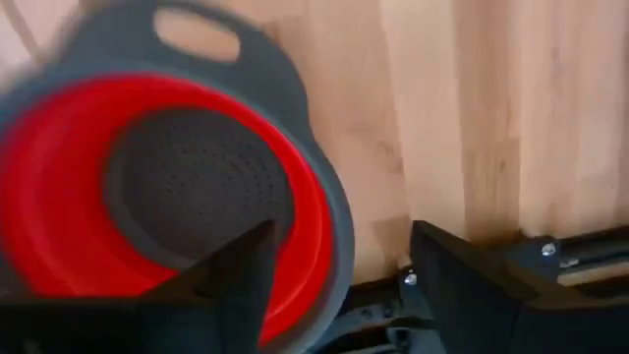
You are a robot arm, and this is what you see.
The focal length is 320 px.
### Figure out the distance from the fingertips to the colander at (168,187).
a) 0.145 metres
b) 0.043 metres
c) 0.079 metres
a

